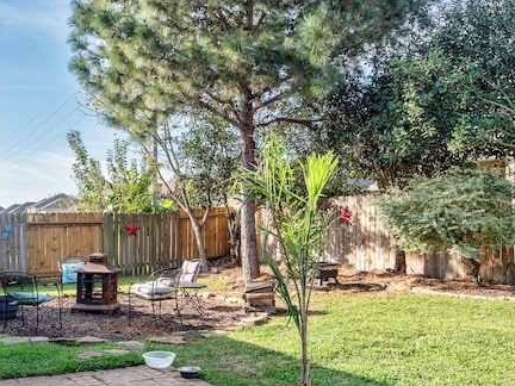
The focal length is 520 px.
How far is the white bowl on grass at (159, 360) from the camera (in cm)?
475.8
